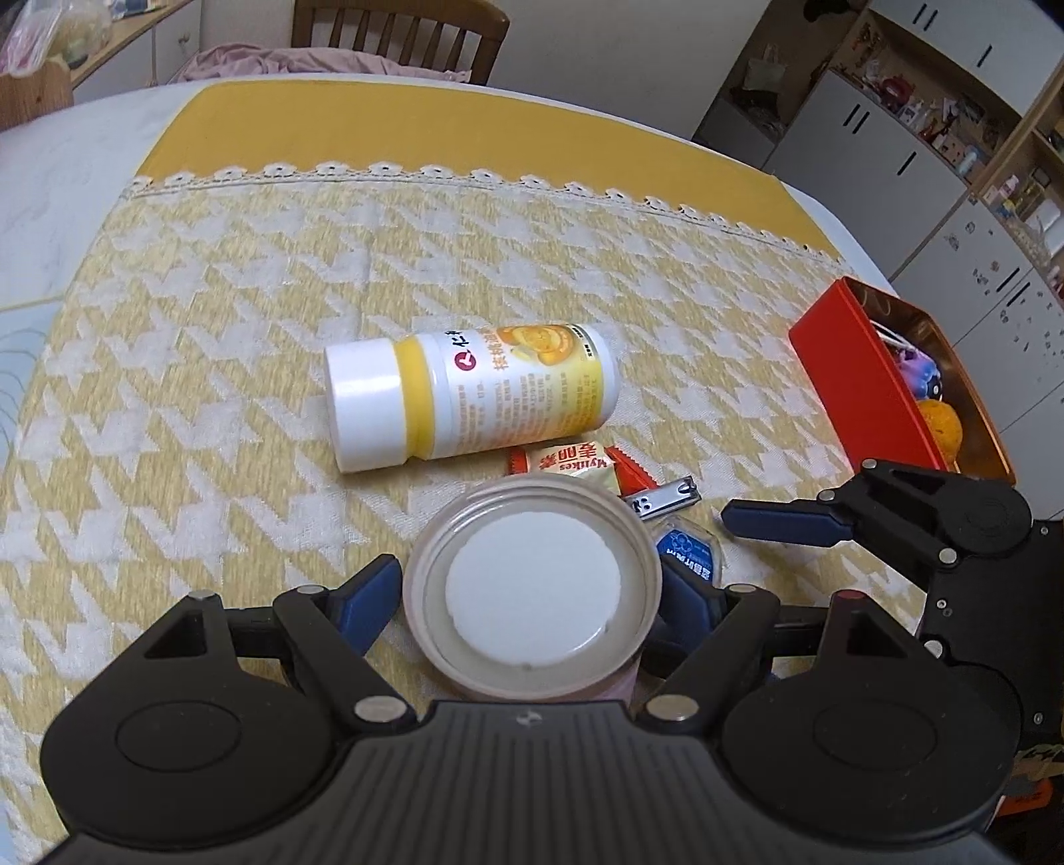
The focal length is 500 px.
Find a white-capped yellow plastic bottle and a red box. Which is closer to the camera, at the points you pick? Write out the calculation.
White-capped yellow plastic bottle: at (456, 392), depth ≈ 16.0 cm
Red box: at (873, 412), depth ≈ 26.0 cm
Depths: 16.0 < 26.0
Closer: white-capped yellow plastic bottle
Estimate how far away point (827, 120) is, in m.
1.73
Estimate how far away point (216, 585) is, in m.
0.14
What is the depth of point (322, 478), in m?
0.17
